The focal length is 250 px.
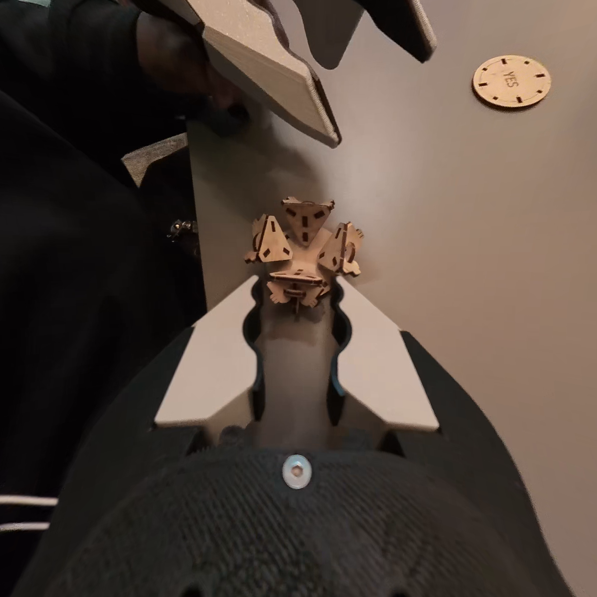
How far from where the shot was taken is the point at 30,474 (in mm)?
114

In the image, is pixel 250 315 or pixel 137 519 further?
pixel 250 315

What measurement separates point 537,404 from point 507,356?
0.087ft

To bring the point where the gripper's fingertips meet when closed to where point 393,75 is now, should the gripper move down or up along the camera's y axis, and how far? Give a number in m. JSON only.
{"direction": "up", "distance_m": 0.172}

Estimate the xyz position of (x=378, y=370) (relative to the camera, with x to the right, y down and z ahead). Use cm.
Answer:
(2.4, 2.2, 7.6)

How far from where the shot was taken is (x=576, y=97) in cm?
18.4

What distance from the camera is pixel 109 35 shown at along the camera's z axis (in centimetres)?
18.5

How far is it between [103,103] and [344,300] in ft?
0.918

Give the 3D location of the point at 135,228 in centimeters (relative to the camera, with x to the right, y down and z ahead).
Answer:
(-12.2, -5.3, 18.8)

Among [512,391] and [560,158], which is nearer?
[512,391]

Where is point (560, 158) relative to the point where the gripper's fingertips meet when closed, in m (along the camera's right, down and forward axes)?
(0.180, -0.082, 0.019)

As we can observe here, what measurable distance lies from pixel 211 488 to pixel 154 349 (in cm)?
13.2

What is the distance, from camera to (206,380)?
2.86 inches

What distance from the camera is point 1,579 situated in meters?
0.108

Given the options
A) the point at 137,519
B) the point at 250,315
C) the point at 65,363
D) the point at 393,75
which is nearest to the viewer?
the point at 137,519

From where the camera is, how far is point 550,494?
12.3 cm

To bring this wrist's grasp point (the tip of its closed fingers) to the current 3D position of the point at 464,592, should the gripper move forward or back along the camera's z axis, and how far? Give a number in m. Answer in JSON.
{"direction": "back", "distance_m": 0.116}

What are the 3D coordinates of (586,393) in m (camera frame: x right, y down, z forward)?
(0.153, 0.051, 0.133)

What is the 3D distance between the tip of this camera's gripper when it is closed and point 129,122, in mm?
239

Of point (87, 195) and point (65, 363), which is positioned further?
point (87, 195)

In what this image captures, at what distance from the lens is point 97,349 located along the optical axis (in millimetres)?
140

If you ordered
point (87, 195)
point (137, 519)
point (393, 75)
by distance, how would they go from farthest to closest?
1. point (393, 75)
2. point (87, 195)
3. point (137, 519)

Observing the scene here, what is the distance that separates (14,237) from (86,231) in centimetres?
3.5

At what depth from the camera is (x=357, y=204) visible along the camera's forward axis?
0.180m

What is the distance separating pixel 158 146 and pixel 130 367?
0.864 feet

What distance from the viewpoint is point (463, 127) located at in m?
0.188

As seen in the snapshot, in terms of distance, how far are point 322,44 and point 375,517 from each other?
0.671 feet
